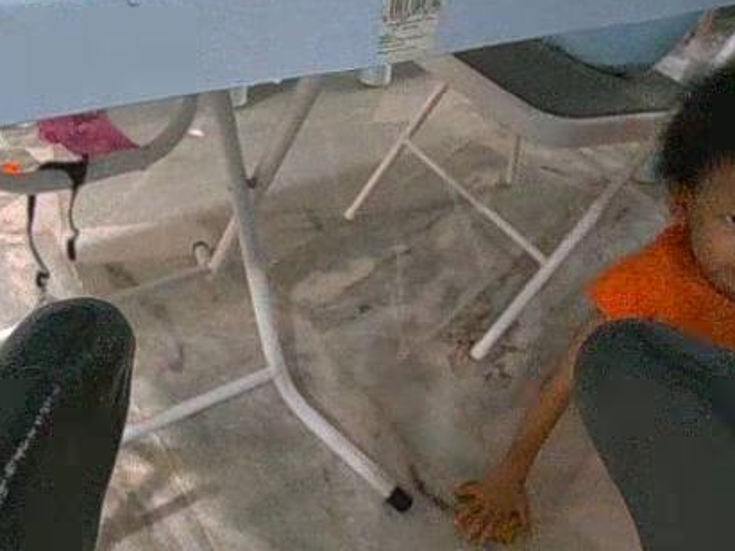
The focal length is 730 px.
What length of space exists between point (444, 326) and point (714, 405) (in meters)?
1.139

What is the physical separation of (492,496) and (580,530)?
5.46 inches

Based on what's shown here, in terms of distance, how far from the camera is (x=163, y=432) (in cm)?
96.4

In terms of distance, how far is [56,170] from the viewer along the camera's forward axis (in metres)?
0.719

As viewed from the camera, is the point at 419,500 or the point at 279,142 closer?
the point at 279,142

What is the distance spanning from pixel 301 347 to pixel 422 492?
29.4 cm

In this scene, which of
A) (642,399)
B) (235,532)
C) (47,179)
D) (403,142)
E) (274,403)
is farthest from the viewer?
(403,142)

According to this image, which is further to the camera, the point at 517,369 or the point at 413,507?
the point at 517,369

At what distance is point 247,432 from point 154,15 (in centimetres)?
80.9

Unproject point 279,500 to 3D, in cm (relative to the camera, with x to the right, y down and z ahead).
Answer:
(-11.3, 28.8, 91.9)

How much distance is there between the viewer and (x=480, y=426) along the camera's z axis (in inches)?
41.87

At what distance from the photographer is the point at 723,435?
0.242 feet

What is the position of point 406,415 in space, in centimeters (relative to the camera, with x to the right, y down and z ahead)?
(5.5, 20.4, 105.5)

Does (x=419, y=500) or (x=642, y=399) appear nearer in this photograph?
(x=642, y=399)

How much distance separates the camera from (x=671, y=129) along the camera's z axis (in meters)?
0.806

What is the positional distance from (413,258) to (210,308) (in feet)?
1.282

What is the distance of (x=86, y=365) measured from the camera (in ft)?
0.258

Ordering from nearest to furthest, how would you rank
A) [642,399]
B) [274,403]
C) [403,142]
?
[642,399] < [274,403] < [403,142]

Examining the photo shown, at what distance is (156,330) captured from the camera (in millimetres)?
1099

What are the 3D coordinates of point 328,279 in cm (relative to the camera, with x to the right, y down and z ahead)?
(-7.0, 0.8, 125.4)

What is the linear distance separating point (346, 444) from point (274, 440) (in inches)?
4.63

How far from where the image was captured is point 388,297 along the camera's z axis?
1.243 metres

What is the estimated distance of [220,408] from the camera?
1009mm
